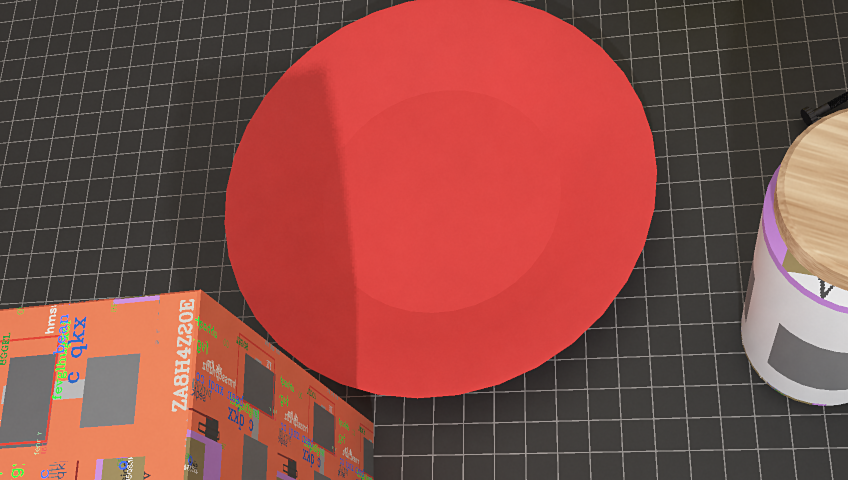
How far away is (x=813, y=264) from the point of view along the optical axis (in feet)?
0.984

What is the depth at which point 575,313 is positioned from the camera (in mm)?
443

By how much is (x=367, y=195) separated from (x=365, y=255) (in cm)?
3.2

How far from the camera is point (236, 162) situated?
0.508 metres

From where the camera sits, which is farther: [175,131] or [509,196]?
[175,131]

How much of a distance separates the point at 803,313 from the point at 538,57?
216 mm

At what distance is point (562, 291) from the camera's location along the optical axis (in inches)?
17.88

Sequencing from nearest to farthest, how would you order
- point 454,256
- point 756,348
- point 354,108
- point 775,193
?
point 775,193, point 756,348, point 454,256, point 354,108

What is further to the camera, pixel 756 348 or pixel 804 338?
pixel 756 348

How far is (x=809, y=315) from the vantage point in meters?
0.328

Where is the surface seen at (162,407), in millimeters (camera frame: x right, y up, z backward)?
(-73, -47, -283)

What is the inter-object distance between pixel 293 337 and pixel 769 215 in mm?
230

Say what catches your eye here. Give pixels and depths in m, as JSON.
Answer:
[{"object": "plate", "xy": [440, 197], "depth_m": 0.495}]

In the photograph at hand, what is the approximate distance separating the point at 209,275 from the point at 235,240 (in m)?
0.032

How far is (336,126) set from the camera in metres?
0.520

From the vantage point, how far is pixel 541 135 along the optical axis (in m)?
0.496

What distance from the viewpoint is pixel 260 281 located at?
484 mm

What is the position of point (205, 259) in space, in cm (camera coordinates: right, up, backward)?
(-11.1, -1.0, -51.7)
